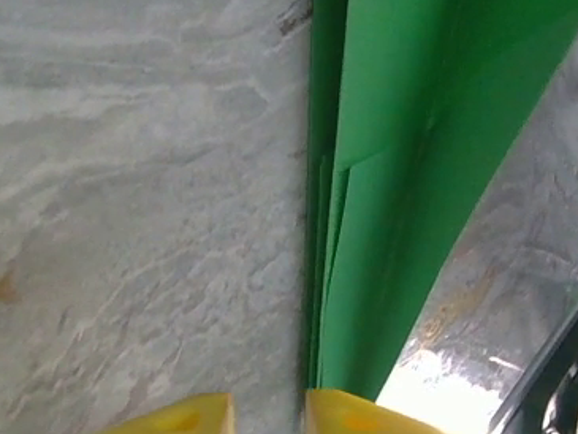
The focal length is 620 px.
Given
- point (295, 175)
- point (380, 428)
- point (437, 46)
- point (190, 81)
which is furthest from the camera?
point (437, 46)

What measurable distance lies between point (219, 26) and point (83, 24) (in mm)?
26

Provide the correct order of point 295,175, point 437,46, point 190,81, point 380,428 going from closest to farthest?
point 380,428
point 190,81
point 295,175
point 437,46

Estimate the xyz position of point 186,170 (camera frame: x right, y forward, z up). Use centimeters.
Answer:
(-1.8, 10.5, 0.8)

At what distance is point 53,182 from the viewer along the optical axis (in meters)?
0.086

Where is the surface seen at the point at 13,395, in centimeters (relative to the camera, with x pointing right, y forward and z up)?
(-4.1, 9.0, -2.6)

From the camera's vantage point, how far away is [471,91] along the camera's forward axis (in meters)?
0.154

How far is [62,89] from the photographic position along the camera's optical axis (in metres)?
0.084

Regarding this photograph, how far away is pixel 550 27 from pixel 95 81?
0.107 meters

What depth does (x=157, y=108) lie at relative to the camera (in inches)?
3.82

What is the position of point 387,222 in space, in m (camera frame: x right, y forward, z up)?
(0.025, 0.159, -0.001)

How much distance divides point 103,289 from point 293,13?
6.1cm

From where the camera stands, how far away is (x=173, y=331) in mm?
113

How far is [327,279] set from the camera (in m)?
0.144

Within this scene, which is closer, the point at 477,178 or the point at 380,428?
the point at 380,428

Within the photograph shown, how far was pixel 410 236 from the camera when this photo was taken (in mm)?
162

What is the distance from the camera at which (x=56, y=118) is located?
84 mm

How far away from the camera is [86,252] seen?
0.094 m

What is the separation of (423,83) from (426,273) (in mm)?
48

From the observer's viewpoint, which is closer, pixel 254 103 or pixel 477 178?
pixel 254 103

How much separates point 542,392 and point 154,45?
29.2 cm

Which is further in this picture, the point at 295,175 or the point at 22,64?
the point at 295,175

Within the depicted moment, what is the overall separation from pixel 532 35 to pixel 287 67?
0.214 ft
